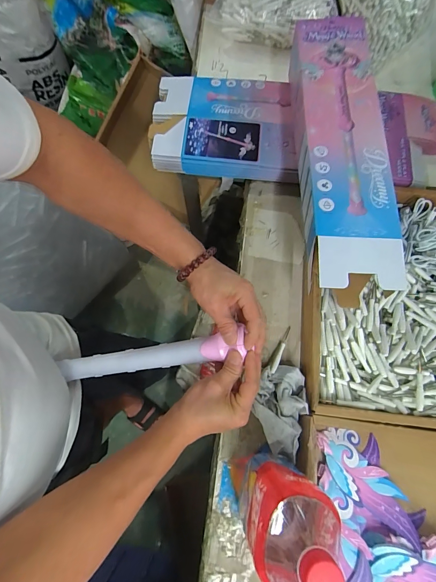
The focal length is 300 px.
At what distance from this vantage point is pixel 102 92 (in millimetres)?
914

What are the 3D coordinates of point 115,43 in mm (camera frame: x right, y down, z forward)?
(-318, -765, 934)

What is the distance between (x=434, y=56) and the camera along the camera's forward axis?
0.691 metres

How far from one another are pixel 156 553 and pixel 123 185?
3.704ft

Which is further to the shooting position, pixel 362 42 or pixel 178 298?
pixel 178 298

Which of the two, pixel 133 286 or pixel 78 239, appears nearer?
pixel 78 239

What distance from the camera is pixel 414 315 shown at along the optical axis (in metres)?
0.479

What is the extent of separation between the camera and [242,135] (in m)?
0.557

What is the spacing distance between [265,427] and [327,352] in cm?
14.5

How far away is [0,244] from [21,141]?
60.2 cm

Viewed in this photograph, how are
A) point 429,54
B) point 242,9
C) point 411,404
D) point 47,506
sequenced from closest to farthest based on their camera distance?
point 47,506
point 411,404
point 242,9
point 429,54

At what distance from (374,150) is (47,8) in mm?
1140

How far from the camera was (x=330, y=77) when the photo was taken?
467mm

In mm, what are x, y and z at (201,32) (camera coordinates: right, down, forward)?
(-39, -593, 692)

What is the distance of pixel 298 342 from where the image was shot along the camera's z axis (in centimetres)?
49.6

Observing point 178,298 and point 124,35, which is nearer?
point 124,35

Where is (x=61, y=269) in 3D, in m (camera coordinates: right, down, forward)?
(-0.481, -0.065, 0.929)

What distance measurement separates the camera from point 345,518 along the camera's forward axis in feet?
1.297

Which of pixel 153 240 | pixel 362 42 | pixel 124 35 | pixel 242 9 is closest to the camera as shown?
pixel 153 240

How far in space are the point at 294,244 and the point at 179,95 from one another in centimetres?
37.3

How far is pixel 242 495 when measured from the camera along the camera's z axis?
422 mm

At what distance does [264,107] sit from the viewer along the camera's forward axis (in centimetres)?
58.0

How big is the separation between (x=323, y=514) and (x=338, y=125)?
19.76 inches
